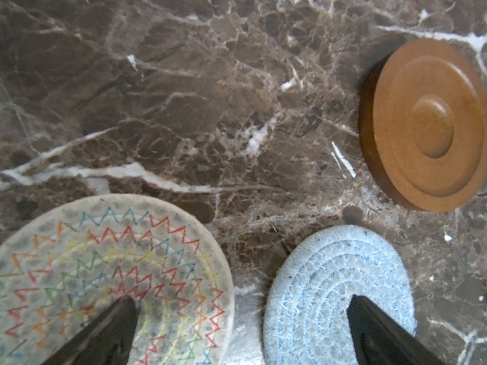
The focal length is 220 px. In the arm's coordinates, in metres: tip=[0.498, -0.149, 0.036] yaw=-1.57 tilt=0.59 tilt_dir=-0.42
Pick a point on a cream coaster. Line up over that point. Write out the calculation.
Cream coaster: pixel (97, 284)
Going straight down, the gripper lands at: (232, 297)
Gap right in the image ≈ -0.060 m
Gap up in the image ≈ 0.011 m
Image right, in the arm's axes = (cos(yaw), sin(yaw)) = (cos(-1.57), sin(-1.57)) = (0.001, -1.000)
Image up, in the arm's axes = (-sin(yaw), cos(yaw)) = (1.000, 0.001)
Move = gap right × image right + gap up × image up = -0.060 × (0.001, -1.000) + 0.011 × (1.000, 0.001) = (0.011, 0.060) m
Target = tip + move = (0.498, -0.149) + (0.011, 0.060) = (0.509, -0.089) m
Length of the move = √(0.011² + 0.060²) = 0.061 m
Lined up already (within 0.02 m)? 0.061 ≥ 0.02, so no
